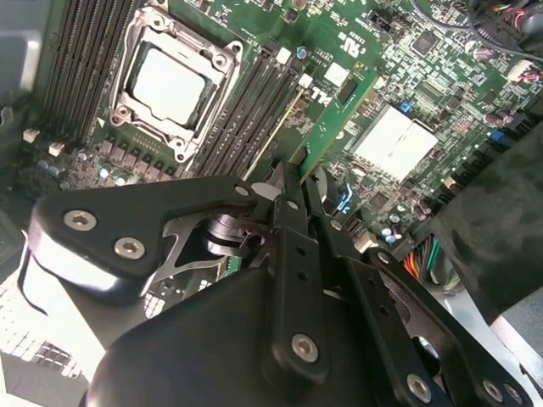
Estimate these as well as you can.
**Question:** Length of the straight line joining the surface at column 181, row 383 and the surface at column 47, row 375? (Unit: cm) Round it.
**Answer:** 21cm

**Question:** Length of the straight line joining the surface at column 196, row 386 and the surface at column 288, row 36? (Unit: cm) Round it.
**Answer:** 22cm

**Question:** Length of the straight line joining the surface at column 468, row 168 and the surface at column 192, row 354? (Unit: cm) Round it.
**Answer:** 25cm

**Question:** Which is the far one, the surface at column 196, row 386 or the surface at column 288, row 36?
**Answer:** the surface at column 288, row 36

